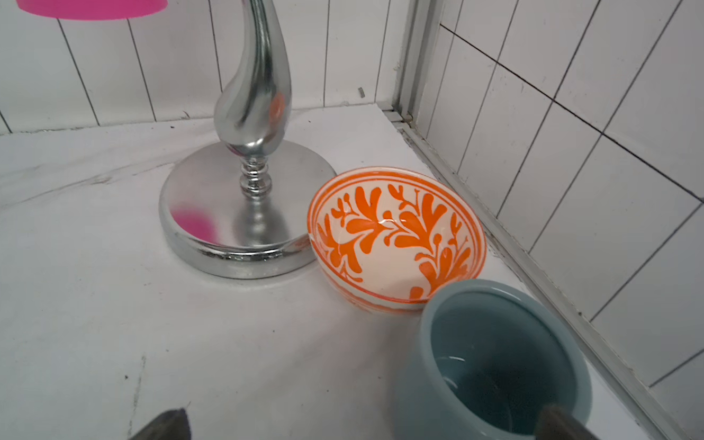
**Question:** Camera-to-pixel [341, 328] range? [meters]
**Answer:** 0.243 m

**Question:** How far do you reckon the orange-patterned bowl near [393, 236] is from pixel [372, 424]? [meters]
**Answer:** 0.126 m

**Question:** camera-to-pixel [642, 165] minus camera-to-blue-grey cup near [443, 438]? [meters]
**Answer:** 0.111 m

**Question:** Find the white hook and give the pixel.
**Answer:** can't see any white hook

